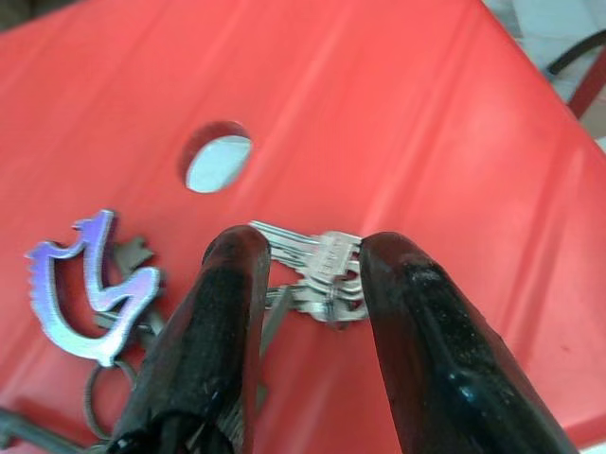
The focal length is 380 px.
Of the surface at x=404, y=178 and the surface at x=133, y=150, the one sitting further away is the surface at x=133, y=150.
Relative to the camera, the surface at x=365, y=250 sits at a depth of 0.11 m.
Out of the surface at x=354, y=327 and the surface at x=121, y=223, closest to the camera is the surface at x=354, y=327.
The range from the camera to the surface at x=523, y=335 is 0.11 m.
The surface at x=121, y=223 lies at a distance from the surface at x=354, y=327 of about 0.10 m.
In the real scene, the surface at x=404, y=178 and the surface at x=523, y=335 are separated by 0.06 m, point to point.
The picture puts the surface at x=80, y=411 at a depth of 0.12 m.
